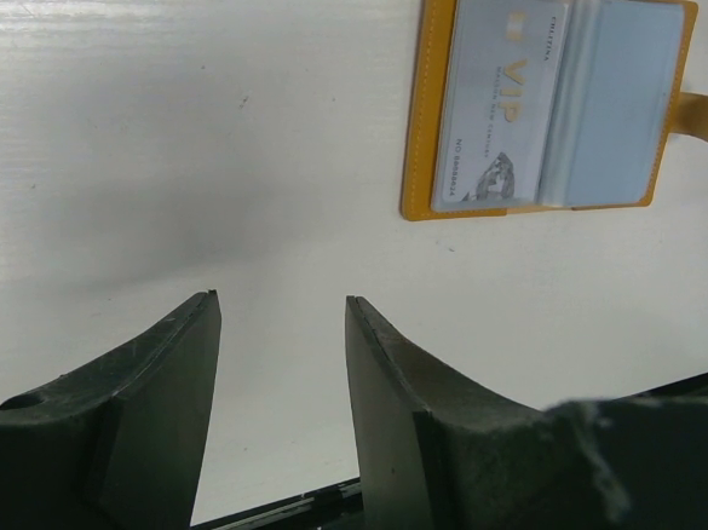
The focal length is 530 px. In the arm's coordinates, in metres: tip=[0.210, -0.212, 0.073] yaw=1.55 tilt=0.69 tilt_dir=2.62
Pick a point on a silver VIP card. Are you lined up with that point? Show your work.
Silver VIP card: at (512, 18)
Where the gripper would land if it went straight down: (228, 240)
Gap right in the image ~ 0.122 m
Gap up in the image ~ 0.086 m
Image right, in the arm's axes = (cos(yaw), sin(yaw)) = (cos(1.55), sin(1.55)) = (0.021, 1.000)
Image up, in the arm's axes = (-sin(yaw), cos(yaw)) = (-1.000, 0.021)
Move = gap right * image right + gap up * image up = 0.122 * (0.021, 1.000) + 0.086 * (-1.000, 0.021) = (-0.083, 0.124) m
Target = tip + move = (0.210, -0.212) + (-0.083, 0.124) = (0.127, -0.088) m
Distance to move = sqrt((-0.083)**2 + 0.124**2) = 0.149 m
Lined up (within 0.02 m)? 0.149 >= 0.02, so no
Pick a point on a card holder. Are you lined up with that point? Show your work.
Card holder: at (551, 107)
Where the gripper would land if it went straight down: (228, 240)
Gap right in the image ~ 0.151 m
Gap up in the image ~ 0.050 m
Image right, in the arm's axes = (cos(yaw), sin(yaw)) = (cos(1.55), sin(1.55)) = (0.021, 1.000)
Image up, in the arm's axes = (-sin(yaw), cos(yaw)) = (-1.000, 0.021)
Move = gap right * image right + gap up * image up = 0.151 * (0.021, 1.000) + 0.050 * (-1.000, 0.021) = (-0.047, 0.152) m
Target = tip + move = (0.210, -0.212) + (-0.047, 0.152) = (0.163, -0.060) m
Distance to move = sqrt((-0.047)**2 + 0.152**2) = 0.159 m
Lined up (within 0.02 m)? 0.159 >= 0.02, so no
